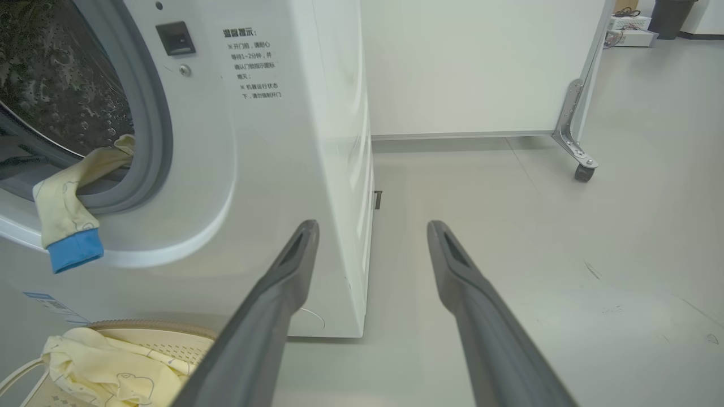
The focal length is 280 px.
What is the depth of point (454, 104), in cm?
79.9
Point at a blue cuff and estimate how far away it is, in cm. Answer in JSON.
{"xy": [74, 250], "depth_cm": 28.3}
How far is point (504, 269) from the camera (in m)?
0.557
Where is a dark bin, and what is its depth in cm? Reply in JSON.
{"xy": [664, 20], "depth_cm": 243.3}
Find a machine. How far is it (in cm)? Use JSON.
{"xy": [224, 78], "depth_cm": 18.4}
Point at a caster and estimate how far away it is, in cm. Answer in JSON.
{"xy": [584, 173], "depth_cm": 73.9}
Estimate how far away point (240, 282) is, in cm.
34.6
